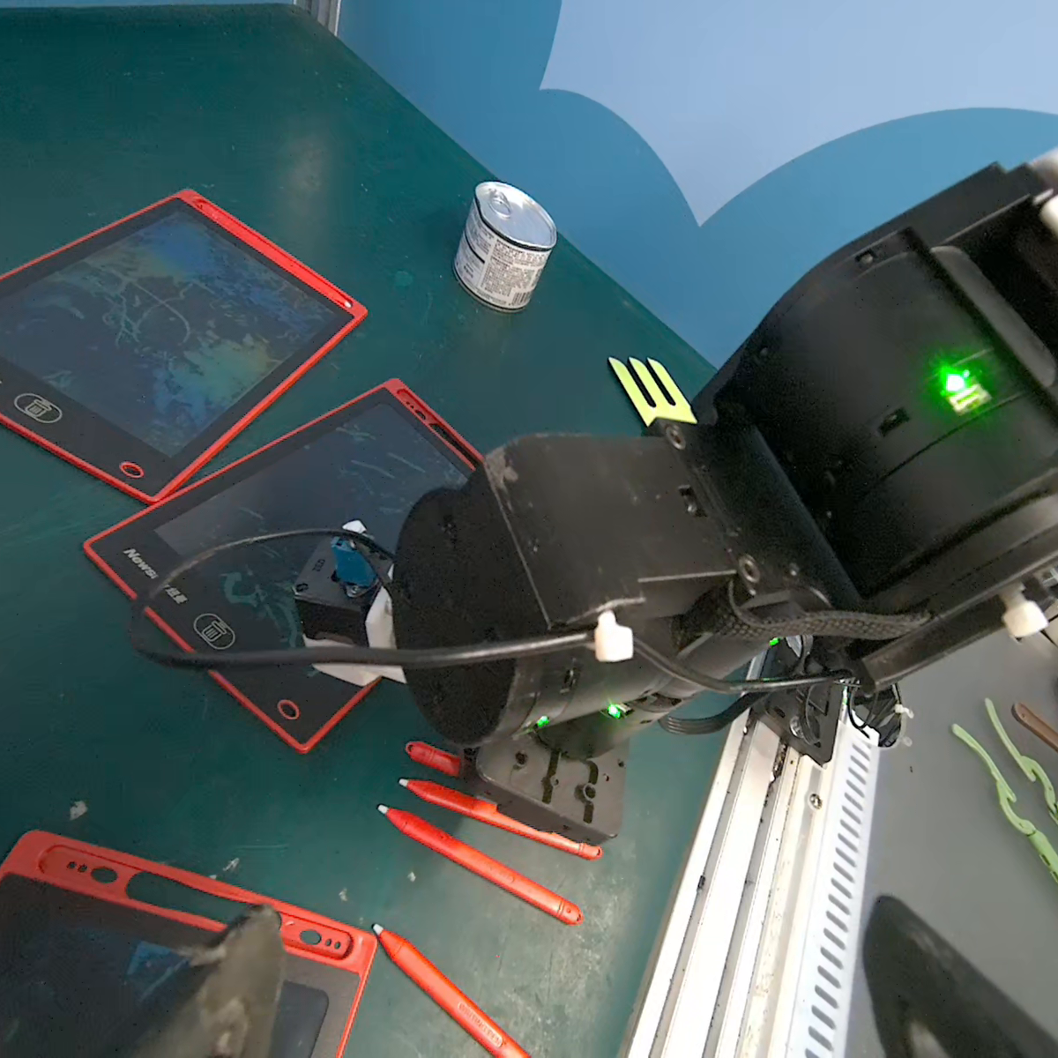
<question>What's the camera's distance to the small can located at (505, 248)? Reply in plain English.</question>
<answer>It's roughly 18.7 in from the lens.</answer>
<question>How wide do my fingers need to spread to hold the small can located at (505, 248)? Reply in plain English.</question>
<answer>It measures about 2.7 in.</answer>
